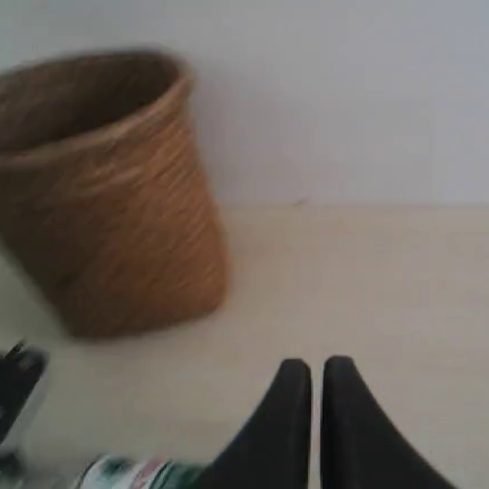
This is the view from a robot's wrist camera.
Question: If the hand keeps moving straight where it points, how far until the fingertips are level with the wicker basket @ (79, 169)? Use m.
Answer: 0.305 metres from the fingertips.

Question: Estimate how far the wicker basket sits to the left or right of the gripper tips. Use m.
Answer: 0.170 metres to the left to line up with the wicker basket.

